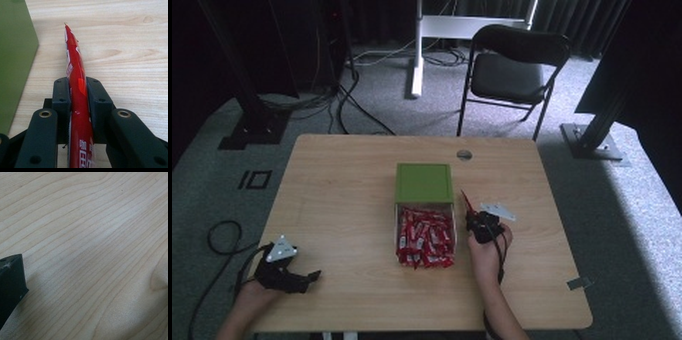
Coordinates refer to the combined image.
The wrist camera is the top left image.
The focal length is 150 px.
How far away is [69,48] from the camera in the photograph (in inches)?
5.11

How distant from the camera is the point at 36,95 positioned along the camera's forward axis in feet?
0.47

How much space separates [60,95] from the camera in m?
0.08

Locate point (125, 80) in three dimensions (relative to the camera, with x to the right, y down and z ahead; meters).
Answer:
(0.038, -0.004, 0.150)

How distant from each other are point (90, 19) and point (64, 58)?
8.0cm

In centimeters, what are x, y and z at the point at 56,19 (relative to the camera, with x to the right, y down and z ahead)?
(-4.1, -9.6, 22.3)

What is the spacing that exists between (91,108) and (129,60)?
99mm

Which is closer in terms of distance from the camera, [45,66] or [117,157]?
[117,157]

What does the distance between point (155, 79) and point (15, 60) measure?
128 mm

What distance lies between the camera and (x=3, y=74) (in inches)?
4.39

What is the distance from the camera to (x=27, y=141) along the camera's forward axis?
53mm

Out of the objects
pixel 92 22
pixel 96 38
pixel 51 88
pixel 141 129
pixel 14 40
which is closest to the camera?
pixel 141 129

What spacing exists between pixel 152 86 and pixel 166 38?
71 millimetres

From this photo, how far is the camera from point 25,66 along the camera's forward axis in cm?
15.0

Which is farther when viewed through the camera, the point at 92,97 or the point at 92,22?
the point at 92,22

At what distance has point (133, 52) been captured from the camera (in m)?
0.17

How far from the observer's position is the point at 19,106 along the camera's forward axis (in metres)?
0.14
